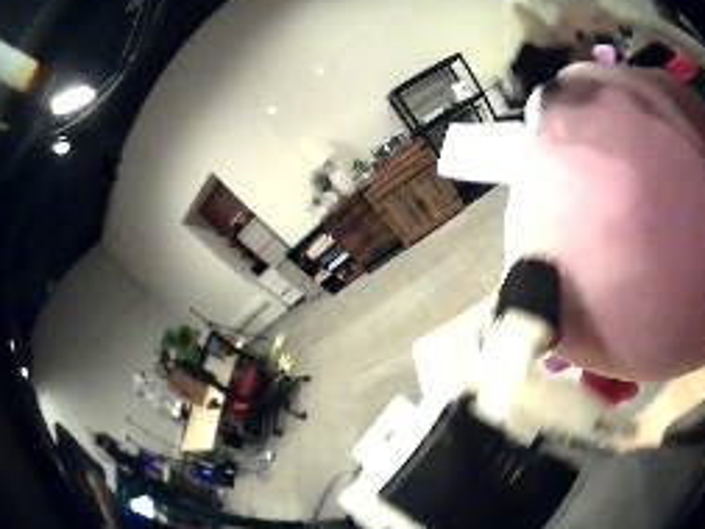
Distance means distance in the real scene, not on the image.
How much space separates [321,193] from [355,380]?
191.8cm

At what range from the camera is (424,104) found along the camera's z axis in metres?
1.980

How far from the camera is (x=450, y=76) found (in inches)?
69.48

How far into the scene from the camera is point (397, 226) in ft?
7.300

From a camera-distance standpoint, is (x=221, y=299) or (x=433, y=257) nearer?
(x=433, y=257)

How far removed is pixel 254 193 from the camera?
95.09 inches

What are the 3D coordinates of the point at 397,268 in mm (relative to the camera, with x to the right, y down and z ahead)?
(480, 46, 2269)

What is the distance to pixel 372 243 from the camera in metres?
2.452

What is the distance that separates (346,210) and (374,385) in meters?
1.703

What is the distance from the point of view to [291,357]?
2506mm

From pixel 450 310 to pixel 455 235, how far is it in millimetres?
871

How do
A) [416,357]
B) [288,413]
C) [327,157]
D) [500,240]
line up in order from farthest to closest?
[327,157] > [288,413] > [500,240] > [416,357]

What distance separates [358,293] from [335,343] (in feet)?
2.095

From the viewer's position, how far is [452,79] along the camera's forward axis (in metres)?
1.780

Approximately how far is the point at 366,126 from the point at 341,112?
0.313 metres

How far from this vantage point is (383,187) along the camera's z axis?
2.026m

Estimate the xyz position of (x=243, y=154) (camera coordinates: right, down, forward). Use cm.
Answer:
(-129.2, -124.9, 217.9)

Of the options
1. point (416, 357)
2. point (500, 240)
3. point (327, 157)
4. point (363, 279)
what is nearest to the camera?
point (416, 357)

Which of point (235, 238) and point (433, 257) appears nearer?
point (433, 257)

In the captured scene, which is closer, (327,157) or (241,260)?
(327,157)

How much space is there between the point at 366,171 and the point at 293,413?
254.4cm

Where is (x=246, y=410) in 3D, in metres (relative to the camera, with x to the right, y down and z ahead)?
(-0.974, 1.259, 1.545)

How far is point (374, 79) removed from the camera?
1802 millimetres
